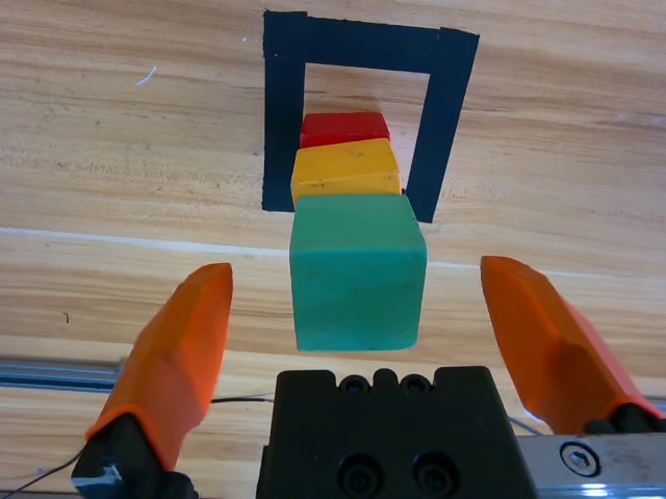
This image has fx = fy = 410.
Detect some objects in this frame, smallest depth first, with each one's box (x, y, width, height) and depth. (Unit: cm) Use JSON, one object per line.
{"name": "metal rail", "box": [0, 358, 666, 141], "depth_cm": 6.6}
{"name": "green block", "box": [290, 194, 137, 157], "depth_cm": 11.9}
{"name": "yellow block", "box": [291, 138, 111, 67], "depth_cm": 15.4}
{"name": "red block", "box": [301, 112, 89, 37], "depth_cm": 18.8}

